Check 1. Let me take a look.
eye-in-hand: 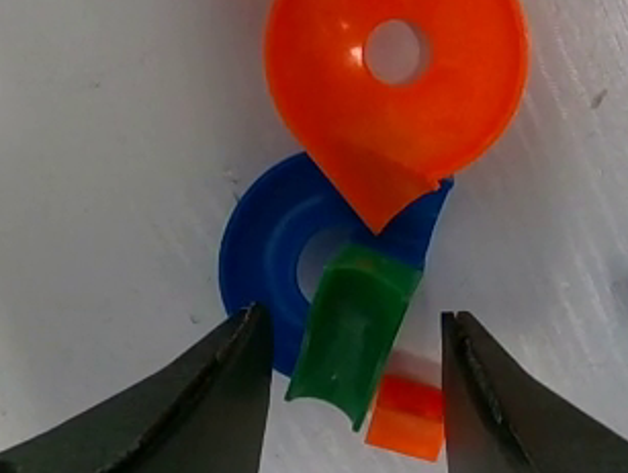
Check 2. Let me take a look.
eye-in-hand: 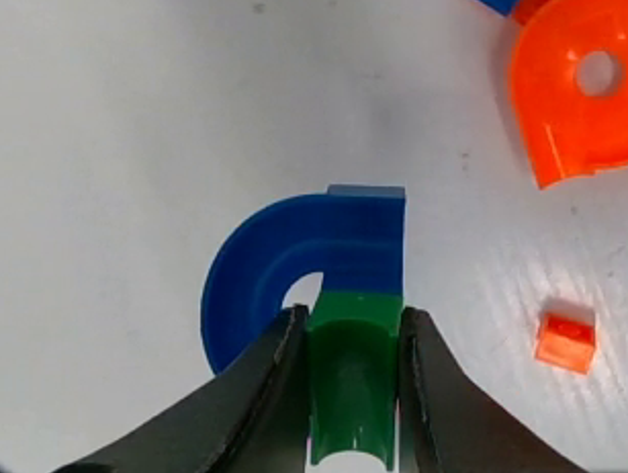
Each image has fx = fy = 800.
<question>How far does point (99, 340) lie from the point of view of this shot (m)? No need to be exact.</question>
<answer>Roughly 0.29 metres from the viewpoint.</answer>
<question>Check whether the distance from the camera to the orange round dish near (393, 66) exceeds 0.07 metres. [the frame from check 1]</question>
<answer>yes</answer>
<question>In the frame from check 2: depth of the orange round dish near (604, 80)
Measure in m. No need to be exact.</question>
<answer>It's roughly 0.21 metres from the lens.</answer>
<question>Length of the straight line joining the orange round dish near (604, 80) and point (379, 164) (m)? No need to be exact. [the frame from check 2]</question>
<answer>~0.07 metres</answer>
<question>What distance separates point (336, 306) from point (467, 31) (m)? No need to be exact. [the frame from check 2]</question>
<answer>Around 0.11 metres, point to point.</answer>
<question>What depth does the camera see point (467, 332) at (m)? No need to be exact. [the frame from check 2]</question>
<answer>Roughly 0.25 metres.</answer>
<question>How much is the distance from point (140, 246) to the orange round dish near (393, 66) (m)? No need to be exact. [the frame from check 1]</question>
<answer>approx 0.07 metres</answer>
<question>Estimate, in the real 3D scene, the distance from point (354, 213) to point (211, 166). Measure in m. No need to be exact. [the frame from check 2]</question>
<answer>The distance is about 0.11 metres.</answer>
